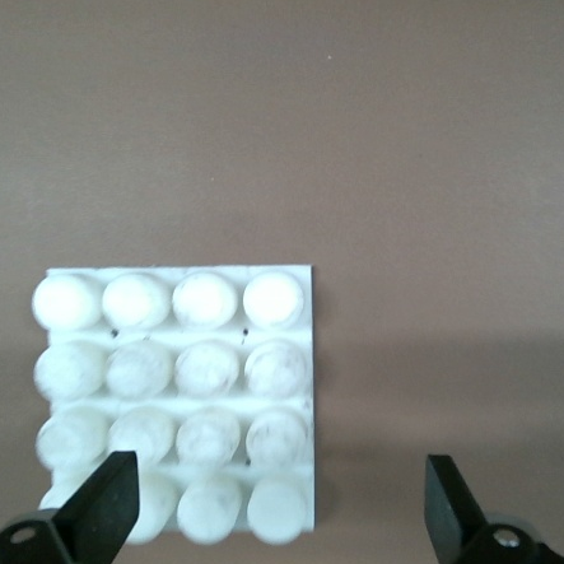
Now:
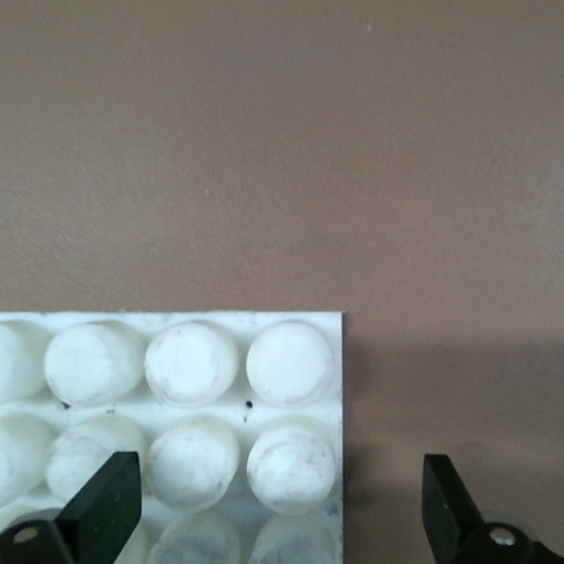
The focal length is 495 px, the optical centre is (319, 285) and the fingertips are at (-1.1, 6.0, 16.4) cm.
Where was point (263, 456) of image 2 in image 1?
[256, 361]
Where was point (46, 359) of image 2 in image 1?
[102, 299]
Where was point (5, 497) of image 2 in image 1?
[79, 392]
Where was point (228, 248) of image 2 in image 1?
[229, 221]
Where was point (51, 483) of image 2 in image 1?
[110, 382]
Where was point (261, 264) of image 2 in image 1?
[253, 232]
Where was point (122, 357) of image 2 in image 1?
[156, 297]
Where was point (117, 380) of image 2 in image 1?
[153, 312]
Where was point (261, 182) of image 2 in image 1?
[252, 172]
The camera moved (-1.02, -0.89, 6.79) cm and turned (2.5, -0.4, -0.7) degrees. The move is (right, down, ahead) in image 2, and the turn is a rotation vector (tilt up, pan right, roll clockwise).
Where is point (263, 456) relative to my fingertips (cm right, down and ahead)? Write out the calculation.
In image 1: (256, 361)
Lens distortion: small
Without the rotation = (256, 361) rotated by (-2.5, 0.4, 0.7) degrees = (258, 382)
Shift in y = 382 - 456 = -74 px
Pixels from centre = 382 - 285 = 97 px
Depth = (focal length · move down - pixels from centre · move ahead) / shift = (495 · (-0.89) - 97 · 6.79) / (-74) = (-440.55 - 658.63) / (-74) = -1099.18 / (-74) = 14.9 cm
Right of the camera = (x - centre x) · depth / focal length = (263 - 319) · 14.9 / 495 = -1.7 cm
Down from the camera = (y - centre y) · depth / focal length = (456 - 285) · 14.9 / 495 = 5.1 cm
From the fingertips = (right, down, depth) - fingertips = (-1.7, 5.1, 14.9) - (-1.1, 6.0, 16.4) = (-0.6, -0.9, -1.5) cm
Between the fingers? yes
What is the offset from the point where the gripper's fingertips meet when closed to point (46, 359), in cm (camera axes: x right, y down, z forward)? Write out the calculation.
In image 1: (102, 299)
Lens distortion: small
Without the rotation = (102, 299) rotated by (-2.5, 0.4, 0.7) degrees = (105, 318)
Shift in x = 105 - 46 = 59 px
Pixels from centre = 105 - 319 = -214 px
Depth = (focal length · move right - pixels from centre · move ahead) / shift = (495 · (-1.02) - (-214) · 6.79) / 59 = (-504.9 - (-1453.06)) / 59 = 948.16 / 59 = 16.1 cm
Right of the camera = (x - centre x) · depth / focal length = (46 - 319) · 16.1 / 495 = -8.9 cm
Down from the camera = (y - centre y) · depth / focal length = (359 - 285) · 16.1 / 495 = 2.4 cm
From the fingertips = (right, down, depth) - fingertips = (-8.9, 2.4, 16.1) - (-1.1, 6.0, 16.4) = (-7.8, -3.6, -0.3) cm
Between the fingers? no
